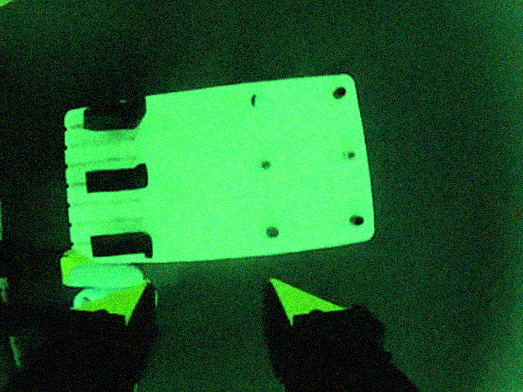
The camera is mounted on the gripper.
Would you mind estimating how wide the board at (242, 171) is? About 16.0 cm across.
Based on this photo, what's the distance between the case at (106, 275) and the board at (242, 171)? Straight line: 16.0 cm.
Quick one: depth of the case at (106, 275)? Roughly 17.4 cm from the viewpoint.
